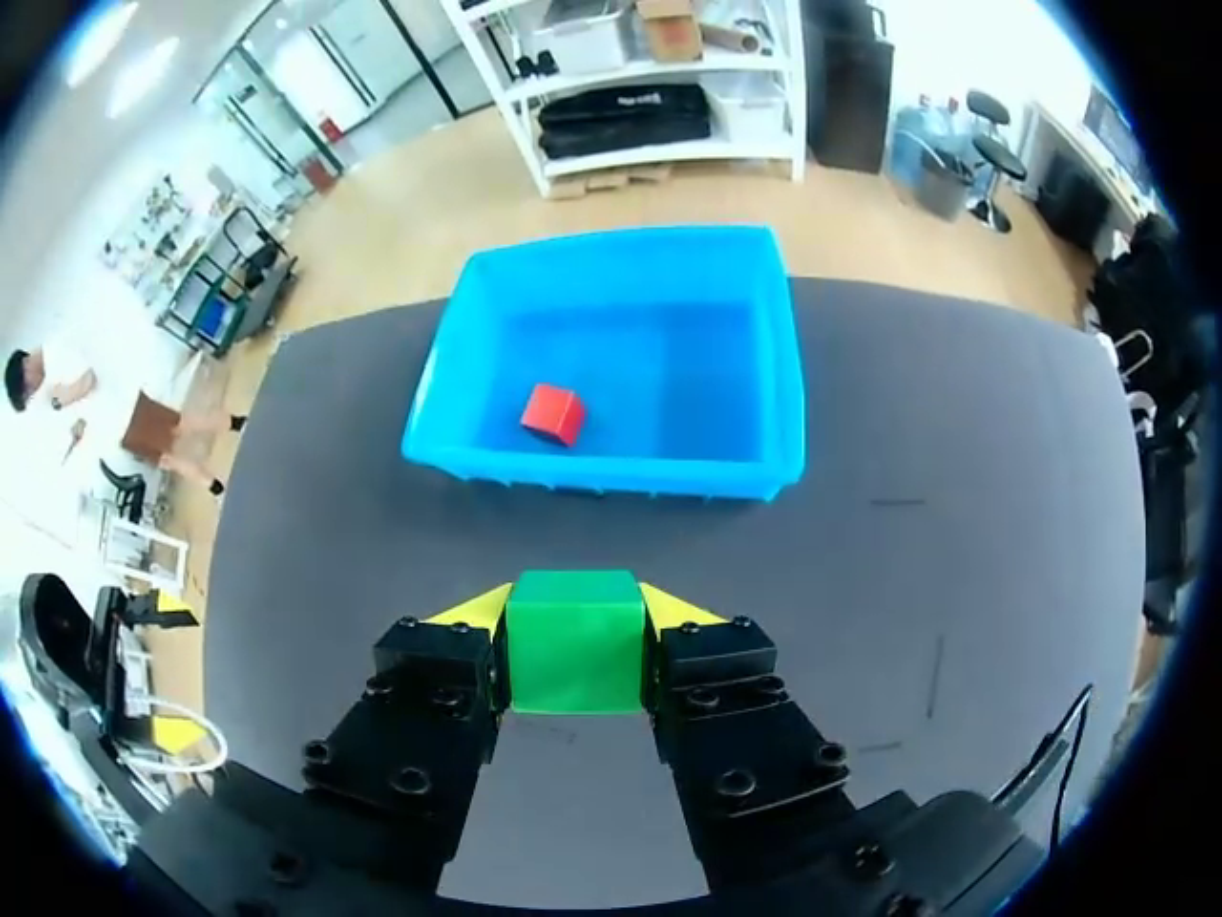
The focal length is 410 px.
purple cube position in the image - No purple cube in this image
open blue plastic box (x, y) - (594, 469)
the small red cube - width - 0.039 m
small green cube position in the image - (575, 644)
